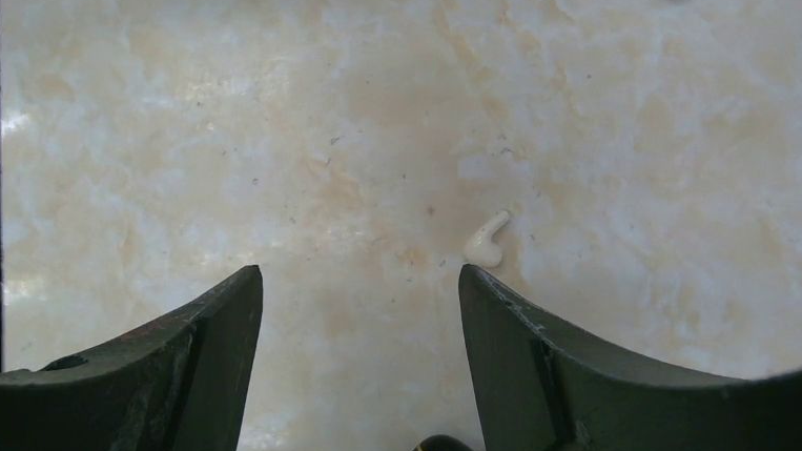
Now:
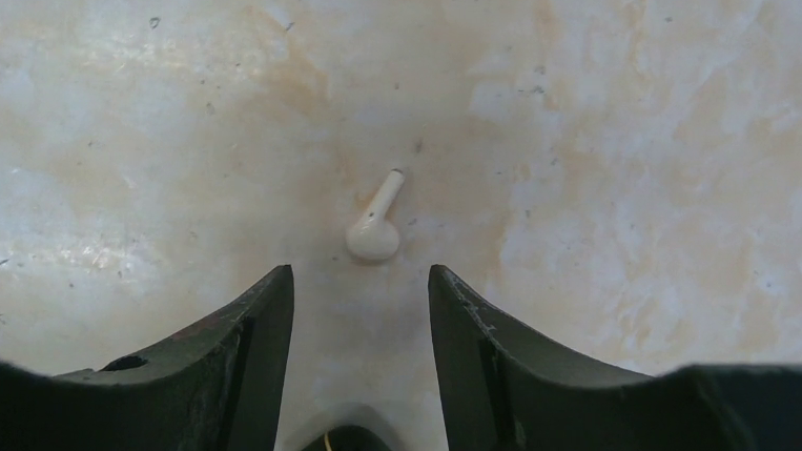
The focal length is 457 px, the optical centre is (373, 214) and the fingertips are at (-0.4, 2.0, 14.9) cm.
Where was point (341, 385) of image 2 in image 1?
[424, 404]
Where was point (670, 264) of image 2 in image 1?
[687, 250]
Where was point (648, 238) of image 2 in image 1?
[652, 233]
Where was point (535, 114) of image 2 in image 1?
[510, 166]
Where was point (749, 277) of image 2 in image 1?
[786, 245]
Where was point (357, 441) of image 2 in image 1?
[448, 448]
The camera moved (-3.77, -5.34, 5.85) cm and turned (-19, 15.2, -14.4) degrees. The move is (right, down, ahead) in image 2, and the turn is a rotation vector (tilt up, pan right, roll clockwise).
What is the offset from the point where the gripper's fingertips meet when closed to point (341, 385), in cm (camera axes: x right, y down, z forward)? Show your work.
In image 1: (424, 404)
Lens distortion: small
Corrected for the turn = (424, 404) rotated by (19, -15.2, 14.4) degrees = (275, 236)
Parallax in y = 236 - 385 = -149 px
Pixels from centre = 236 - 214 = 22 px
Depth = (focal length * move down - pixels from centre * move ahead) / parallax = (457 * (-5.34) - 22 * 5.85) / (-149) = (-2440.38 - 128.7) / (-149) = -2569.08 / (-149) = 17.2 cm
Right of the camera = (x - centre x) * depth / focal length = (341 - 373) * 17.2 / 457 = -1.2 cm
Down from the camera = (y - centre y) * depth / focal length = (385 - 214) * 17.2 / 457 = 6.4 cm
From the fingertips = (right, down, depth) - fingertips = (-1.2, 6.4, 17.2) - (-0.4, 2.0, 14.9) = (-0.8, 4.4, 2.3) cm
If I closed now, would that point be between the fingertips? no
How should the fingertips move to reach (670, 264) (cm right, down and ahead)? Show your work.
In image 1: (687, 250)
Lens distortion: small
Corrected for the turn = (687, 250) rotated by (19, -15.2, 14.4) degrees = (536, 157)
Parallax in x = 536 - 670 = -134 px
Pixels from centre = 536 - 373 = 163 px
Depth = (focal length * move right - pixels from centre * move ahead) / parallax = (457 * (-3.77) - 163 * 5.85) / (-134) = (-1722.89 - 953.55) / (-134) = -2676.44 / (-134) = 20.0 cm
Right of the camera: about 13.2 cm
Down from the camera: about 2.2 cm
From the fingertips = (right, down, depth) - fingertips = (13.2, 2.2, 20.0) - (-0.4, 2.0, 14.9) = (13.6, 0.2, 5.1) cm
If I closed now, would that point be between the fingertips? no
